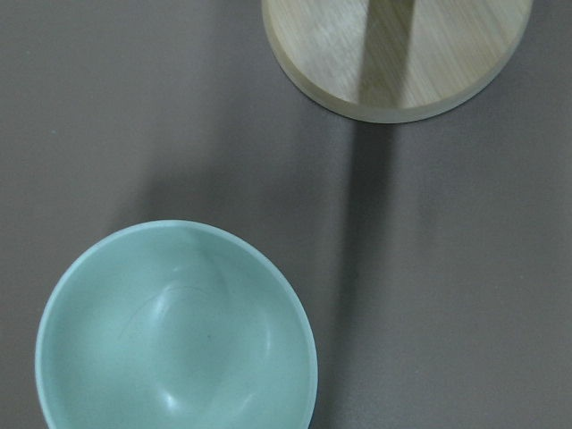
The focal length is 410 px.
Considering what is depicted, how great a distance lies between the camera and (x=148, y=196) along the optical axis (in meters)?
0.259

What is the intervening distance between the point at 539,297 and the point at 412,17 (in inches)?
6.77

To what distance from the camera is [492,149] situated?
235 mm

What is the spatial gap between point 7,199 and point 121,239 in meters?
0.123

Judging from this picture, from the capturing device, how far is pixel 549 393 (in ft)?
0.738

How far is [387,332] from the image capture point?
23.7 centimetres

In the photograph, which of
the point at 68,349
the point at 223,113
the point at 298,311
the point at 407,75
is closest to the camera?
the point at 298,311

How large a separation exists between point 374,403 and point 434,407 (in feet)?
0.111

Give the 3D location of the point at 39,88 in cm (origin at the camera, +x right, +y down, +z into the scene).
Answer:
(-16.3, -8.2, 27.1)

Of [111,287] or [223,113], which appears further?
[223,113]

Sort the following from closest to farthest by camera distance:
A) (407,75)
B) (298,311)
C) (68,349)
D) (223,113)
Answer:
(298,311) < (68,349) < (407,75) < (223,113)

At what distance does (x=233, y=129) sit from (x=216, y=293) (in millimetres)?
101

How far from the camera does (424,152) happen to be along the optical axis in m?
0.240

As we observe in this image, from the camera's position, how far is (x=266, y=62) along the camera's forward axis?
0.254 meters

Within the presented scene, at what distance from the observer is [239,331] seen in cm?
24.3

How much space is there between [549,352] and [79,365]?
255mm

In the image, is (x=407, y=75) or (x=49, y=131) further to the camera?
(x=49, y=131)

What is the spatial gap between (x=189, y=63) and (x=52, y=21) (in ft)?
0.332

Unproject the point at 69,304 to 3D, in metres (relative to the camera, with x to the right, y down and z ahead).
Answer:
(-0.109, 0.046, 0.208)

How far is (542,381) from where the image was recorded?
226 millimetres

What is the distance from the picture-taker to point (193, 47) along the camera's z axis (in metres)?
0.260

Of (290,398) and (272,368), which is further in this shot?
(272,368)

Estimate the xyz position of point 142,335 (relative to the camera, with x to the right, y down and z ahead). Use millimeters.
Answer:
(-85, 73, 244)
